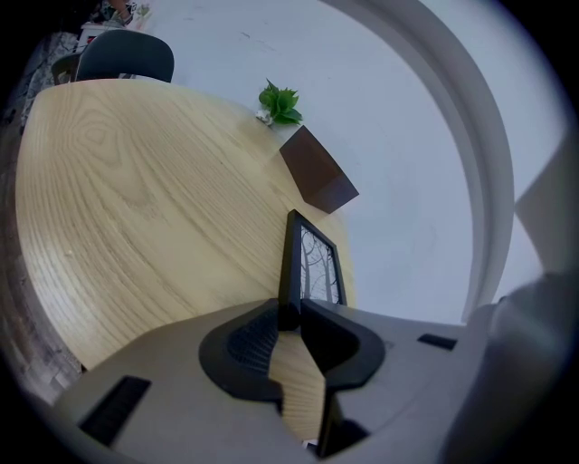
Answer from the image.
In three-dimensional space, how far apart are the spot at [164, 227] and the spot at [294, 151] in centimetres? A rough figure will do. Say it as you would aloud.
Thirty-four centimetres
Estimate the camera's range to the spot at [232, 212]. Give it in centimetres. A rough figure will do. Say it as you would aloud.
Thirteen centimetres
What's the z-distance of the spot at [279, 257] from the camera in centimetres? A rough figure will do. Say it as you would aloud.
Fourteen centimetres
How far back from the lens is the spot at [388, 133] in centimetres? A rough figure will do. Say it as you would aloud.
Thirty-eight centimetres
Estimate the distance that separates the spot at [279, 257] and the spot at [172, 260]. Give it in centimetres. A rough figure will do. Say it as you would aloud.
Ten centimetres
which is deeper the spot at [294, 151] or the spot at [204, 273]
The spot at [294, 151]
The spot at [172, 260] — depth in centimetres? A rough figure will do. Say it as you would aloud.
Seven centimetres
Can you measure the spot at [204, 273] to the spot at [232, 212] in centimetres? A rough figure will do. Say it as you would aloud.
Seven centimetres
